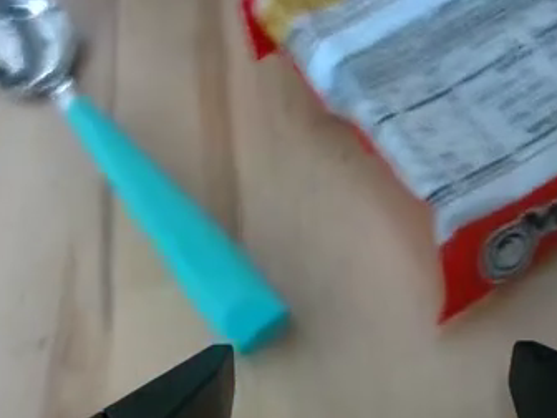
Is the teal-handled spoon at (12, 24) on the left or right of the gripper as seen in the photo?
left
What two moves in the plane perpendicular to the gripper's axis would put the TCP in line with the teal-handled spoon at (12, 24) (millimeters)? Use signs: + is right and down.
-125, -74
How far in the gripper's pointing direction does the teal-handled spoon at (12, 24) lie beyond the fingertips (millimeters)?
117
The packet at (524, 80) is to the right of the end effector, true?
Yes
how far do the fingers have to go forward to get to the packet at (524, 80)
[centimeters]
3.4
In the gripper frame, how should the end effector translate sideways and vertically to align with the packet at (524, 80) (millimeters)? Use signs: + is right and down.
36, -54
